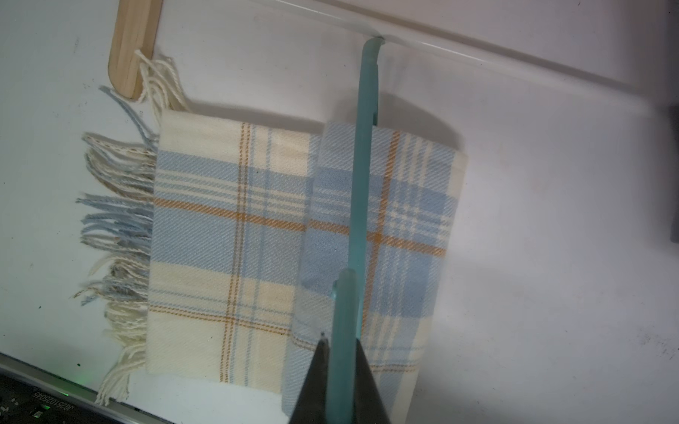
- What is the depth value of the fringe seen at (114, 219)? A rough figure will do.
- 26 cm.
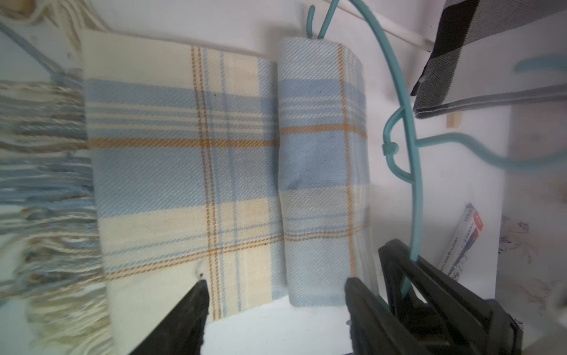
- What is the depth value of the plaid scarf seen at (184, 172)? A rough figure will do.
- 19 cm.
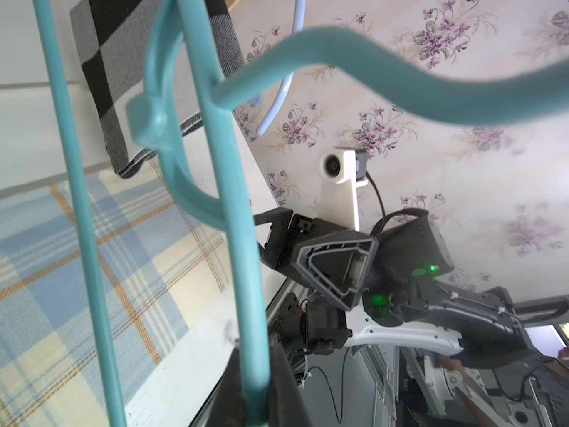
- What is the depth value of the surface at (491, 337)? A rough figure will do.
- 47 cm.
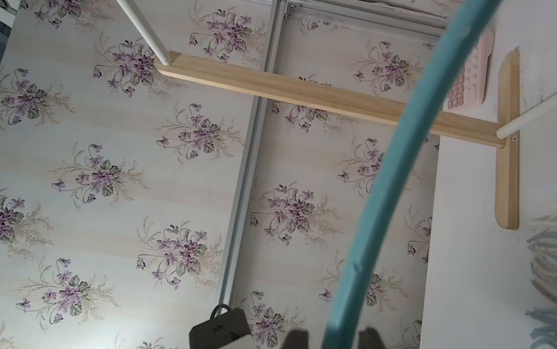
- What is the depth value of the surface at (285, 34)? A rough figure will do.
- 74 cm.
